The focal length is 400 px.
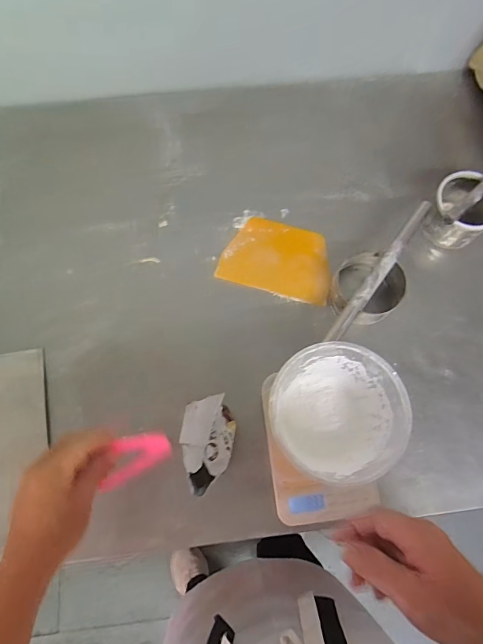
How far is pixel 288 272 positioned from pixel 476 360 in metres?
0.35

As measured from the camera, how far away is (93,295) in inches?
26.89

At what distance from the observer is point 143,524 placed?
0.58m

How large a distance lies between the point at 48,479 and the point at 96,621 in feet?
4.02

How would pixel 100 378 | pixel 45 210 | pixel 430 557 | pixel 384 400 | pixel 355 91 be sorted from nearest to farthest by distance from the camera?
pixel 430 557
pixel 384 400
pixel 100 378
pixel 45 210
pixel 355 91

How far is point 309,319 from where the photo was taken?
26.39 inches

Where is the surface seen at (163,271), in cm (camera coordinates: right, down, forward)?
(-13.7, -8.8, 69.4)

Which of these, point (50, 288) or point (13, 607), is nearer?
point (13, 607)

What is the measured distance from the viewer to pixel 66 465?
0.38 meters

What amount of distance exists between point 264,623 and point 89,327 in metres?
0.52

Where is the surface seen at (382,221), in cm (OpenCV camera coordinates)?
(26.6, -18.8, 74.7)

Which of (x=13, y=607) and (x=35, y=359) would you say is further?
(x=35, y=359)

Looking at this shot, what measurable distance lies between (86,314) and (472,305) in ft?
2.21

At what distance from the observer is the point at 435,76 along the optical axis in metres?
0.84

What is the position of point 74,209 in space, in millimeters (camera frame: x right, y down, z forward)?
(-311, -210, 740)

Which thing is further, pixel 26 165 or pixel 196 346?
pixel 26 165

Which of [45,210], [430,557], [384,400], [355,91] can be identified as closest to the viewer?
[430,557]

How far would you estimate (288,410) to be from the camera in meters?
0.56

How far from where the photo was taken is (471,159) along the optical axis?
780 millimetres

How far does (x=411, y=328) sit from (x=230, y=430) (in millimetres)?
360

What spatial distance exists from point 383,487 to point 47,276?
0.65 metres

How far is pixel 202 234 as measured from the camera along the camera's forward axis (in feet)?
2.36

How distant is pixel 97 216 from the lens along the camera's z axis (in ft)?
2.41
